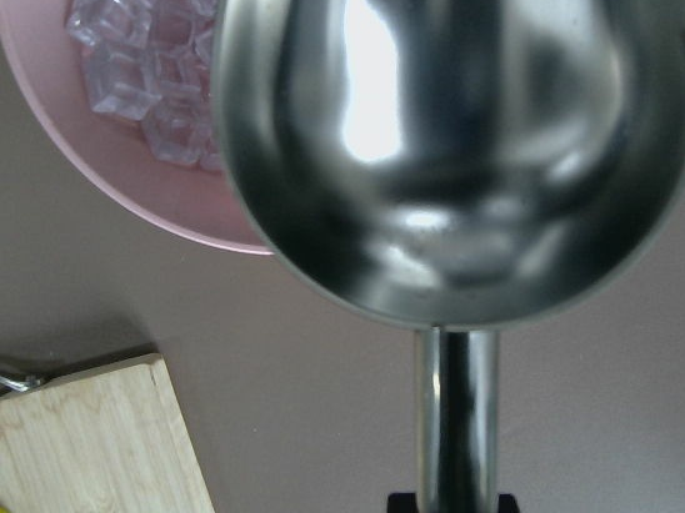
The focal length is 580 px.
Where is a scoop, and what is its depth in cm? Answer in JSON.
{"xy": [456, 126], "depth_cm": 12.6}
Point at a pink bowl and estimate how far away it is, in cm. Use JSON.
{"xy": [193, 204], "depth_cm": 22.4}
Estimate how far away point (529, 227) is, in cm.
12.4
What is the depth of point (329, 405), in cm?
31.6
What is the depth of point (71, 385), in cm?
29.2
